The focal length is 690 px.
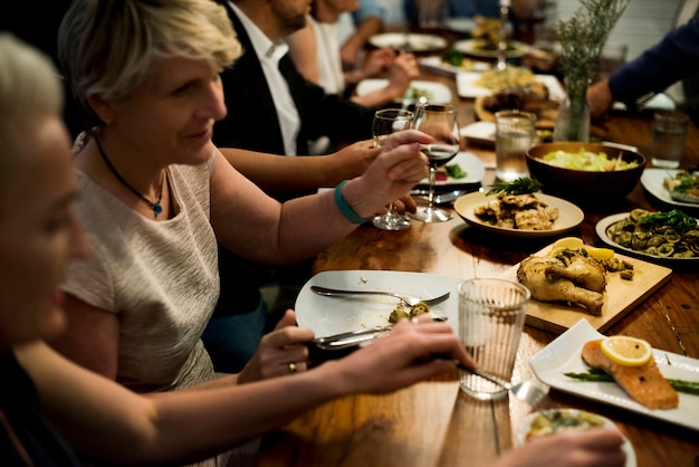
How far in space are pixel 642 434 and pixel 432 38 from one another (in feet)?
12.0

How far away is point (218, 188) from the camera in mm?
1536

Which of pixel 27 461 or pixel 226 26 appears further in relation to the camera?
pixel 226 26

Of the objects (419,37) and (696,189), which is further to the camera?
(419,37)

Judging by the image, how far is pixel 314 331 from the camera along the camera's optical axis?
1.23m

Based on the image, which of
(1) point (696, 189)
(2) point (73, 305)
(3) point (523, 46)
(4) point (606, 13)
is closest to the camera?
(2) point (73, 305)

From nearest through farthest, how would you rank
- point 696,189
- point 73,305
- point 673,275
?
point 73,305 < point 673,275 < point 696,189

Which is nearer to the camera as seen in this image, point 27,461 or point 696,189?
point 27,461

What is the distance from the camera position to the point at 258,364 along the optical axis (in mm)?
1114

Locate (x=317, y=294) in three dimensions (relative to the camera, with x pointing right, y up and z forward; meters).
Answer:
(-0.06, -0.12, 1.36)

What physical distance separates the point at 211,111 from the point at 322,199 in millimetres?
438

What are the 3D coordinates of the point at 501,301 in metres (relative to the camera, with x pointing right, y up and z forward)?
(0.24, -0.11, 1.10)

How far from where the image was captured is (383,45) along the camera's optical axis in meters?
4.17

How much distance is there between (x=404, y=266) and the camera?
1524 mm

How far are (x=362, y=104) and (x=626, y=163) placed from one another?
52.5 inches

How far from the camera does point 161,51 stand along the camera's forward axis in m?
1.10

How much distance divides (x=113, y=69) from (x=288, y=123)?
1.45 metres

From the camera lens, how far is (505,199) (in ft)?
5.61

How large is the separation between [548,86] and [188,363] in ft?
7.76

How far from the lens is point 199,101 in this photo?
119cm

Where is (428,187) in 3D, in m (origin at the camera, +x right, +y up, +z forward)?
(0.23, 0.14, 2.02)

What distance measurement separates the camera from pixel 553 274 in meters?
1.32

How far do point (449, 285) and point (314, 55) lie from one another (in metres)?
2.01
